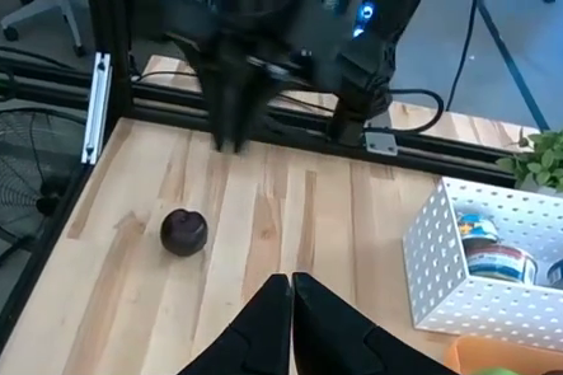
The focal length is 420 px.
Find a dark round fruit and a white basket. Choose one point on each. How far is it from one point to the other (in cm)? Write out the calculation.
Dark round fruit: pixel (182, 233), depth ≈ 48.4 cm
White basket: pixel (542, 317), depth ≈ 44.5 cm
Difference in the image plane ≈ 40.6 cm
Depth difference = 48.4 - 44.5 = 3.9 cm
Total distance = √(difference in the image plane² + depth difference²) = √(40.6² + 3.9²) = 40.8 cm
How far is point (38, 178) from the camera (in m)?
1.149
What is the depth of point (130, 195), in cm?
56.2
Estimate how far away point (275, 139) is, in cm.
66.1
